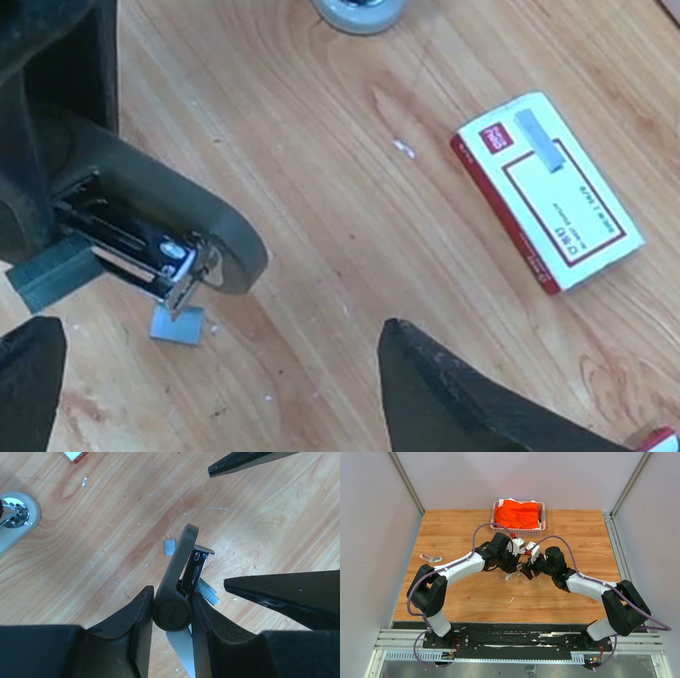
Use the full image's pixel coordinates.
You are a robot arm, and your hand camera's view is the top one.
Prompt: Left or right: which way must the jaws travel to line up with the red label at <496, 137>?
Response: Right, I think.

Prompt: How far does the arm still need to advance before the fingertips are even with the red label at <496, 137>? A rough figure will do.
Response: Still 120 mm.

